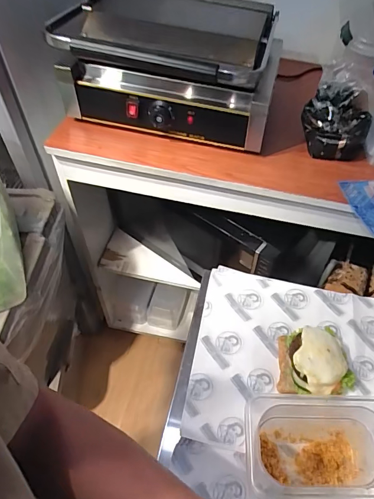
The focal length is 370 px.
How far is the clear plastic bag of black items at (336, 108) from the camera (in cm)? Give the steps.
Edge pixels: (336, 68), (336, 160)
Physical size ≈ 20.1 cm
Size in the image = 160 - 68 = 92 px
Distance = focal length · physical size / size in the image = 370 · 20.1 / 92 = 80.8 cm
